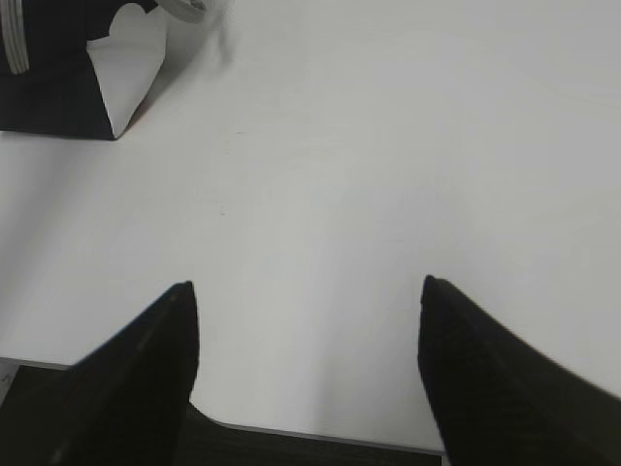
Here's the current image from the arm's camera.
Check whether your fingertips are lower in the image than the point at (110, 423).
No.
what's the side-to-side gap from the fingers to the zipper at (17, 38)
The horizontal offset in the image from the tool tip to the zipper at (17, 38) is 8.5 inches to the left.
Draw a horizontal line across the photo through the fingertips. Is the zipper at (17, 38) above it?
Yes.
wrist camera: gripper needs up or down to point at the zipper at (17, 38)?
In the wrist camera frame, the gripper points at the zipper at (17, 38) by going up.
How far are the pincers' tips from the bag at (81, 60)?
From the fingertips, the distance to the bag at (81, 60) comes to 15.6 inches.
